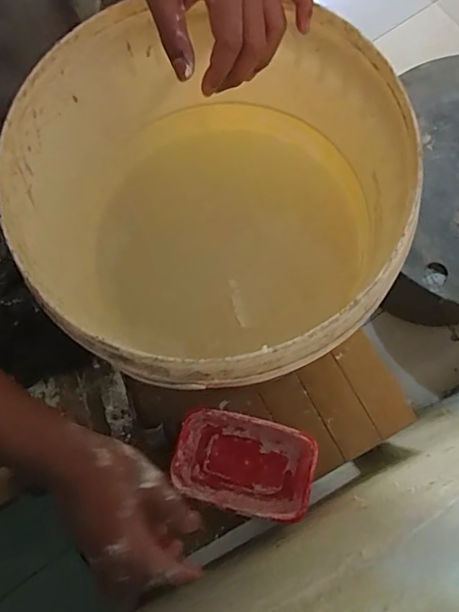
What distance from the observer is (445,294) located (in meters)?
0.792

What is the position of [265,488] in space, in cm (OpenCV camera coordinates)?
(4.7, 22.9, 62.7)

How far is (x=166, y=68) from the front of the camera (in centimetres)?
46.1

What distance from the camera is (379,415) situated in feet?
2.107

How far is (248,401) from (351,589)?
0.355 meters

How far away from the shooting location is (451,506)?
37.1 cm

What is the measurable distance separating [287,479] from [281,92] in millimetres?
454

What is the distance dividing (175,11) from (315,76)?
140 mm

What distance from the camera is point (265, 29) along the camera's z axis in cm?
36.4

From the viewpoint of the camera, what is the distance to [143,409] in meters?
0.657

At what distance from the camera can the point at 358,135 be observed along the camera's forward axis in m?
0.447

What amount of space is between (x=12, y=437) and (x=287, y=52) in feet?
1.274

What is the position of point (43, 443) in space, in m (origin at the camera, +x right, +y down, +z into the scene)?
(-0.136, 0.101, 0.379)

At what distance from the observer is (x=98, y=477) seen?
0.380 m

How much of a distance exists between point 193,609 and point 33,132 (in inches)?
17.71

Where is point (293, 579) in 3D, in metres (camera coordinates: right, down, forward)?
(0.053, 0.222, 0.406)

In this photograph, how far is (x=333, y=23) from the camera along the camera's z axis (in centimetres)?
37.8

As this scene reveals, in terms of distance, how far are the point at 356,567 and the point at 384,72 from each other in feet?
1.199
